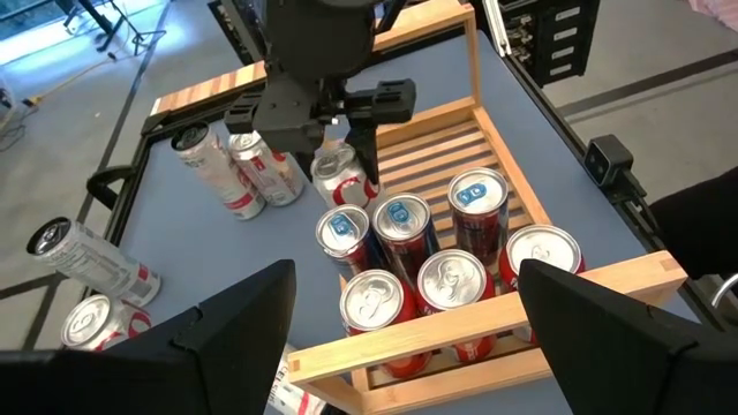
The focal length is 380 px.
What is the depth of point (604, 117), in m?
1.731
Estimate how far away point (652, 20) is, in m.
2.063
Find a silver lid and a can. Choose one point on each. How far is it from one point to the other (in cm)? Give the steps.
Silver lid: pixel (452, 276), depth ~ 29.9 cm
Can: pixel (65, 246), depth ~ 41.8 cm
Offset in the image plane ~ 41.2 cm
Depth offset = 41.8 - 29.9 = 11.9 cm
Total distance = sqrt(offset in the image plane**2 + depth offset**2) = sqrt(41.2**2 + 11.9**2) = 42.9 cm
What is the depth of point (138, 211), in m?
0.682
